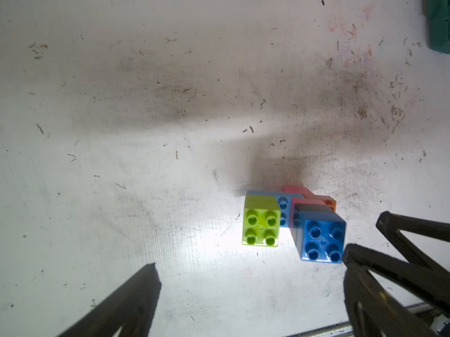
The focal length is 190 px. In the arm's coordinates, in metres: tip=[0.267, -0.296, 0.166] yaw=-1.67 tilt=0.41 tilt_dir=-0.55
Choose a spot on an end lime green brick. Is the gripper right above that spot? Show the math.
End lime green brick: at (262, 209)
Spot straight below the gripper: (229, 197)
Gap right in the picture ≈ 0.025 m
Gap up in the picture ≈ 0.007 m, ignoring height (the point only appears below the landing spot because of the viewpoint)
Picture right, in the arm's axes = (cos(yaw), sin(yaw)) = (cos(-1.67), sin(-1.67)) = (-0.099, -0.995)
Picture up, in the arm's axes = (-sin(yaw), cos(yaw)) = (0.995, -0.099)
Move = gap right × picture right + gap up × picture up = 0.025 × (-0.099, -0.995) + 0.007 × (0.995, -0.099) = (0.004, -0.026) m
New position = tip + move = (0.267, -0.296) + (0.004, -0.026) = (0.271, -0.322) m
Length of the move = √(0.004² + (-0.026)²) = 0.026 m
Lined up (within 0.02 m)? 0.026 ≥ 0.02, so no
